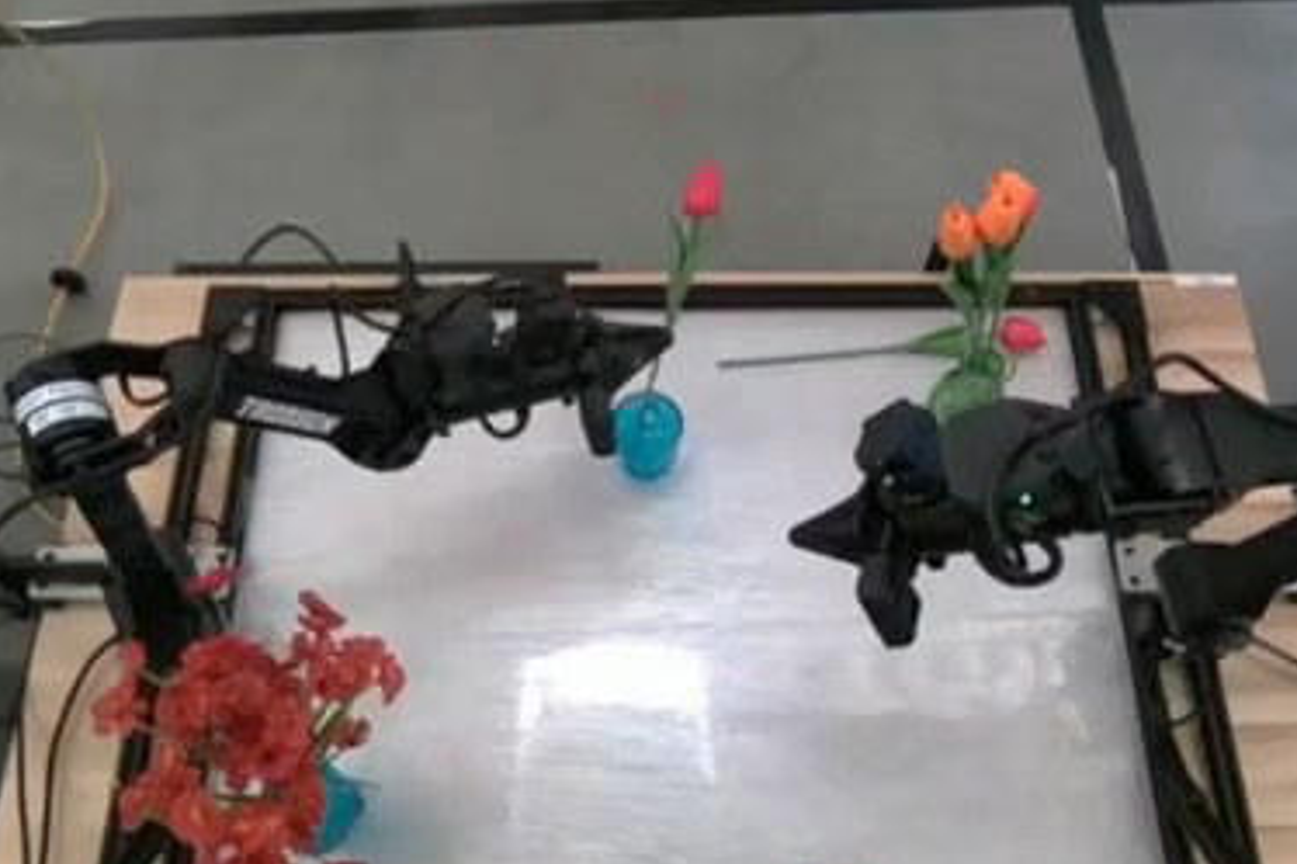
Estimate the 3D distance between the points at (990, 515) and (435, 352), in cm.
41.5
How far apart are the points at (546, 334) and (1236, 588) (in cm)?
58.2
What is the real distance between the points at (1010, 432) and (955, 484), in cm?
9.1
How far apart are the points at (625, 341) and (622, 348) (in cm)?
0.9
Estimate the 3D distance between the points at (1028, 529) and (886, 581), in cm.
9.4
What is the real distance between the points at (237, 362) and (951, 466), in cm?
48.9
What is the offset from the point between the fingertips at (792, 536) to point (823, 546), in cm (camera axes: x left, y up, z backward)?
-1.8, -0.5, 2.5
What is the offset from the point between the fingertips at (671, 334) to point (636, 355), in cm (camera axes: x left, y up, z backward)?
3.0, -1.9, 1.4
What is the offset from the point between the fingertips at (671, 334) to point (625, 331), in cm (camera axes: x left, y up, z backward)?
3.9, 0.2, 1.2
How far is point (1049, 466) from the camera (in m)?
0.589
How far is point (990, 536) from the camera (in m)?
0.683
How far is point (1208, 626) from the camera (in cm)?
90.1
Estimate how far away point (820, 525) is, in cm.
76.9
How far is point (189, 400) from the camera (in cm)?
72.2
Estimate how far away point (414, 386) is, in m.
0.876
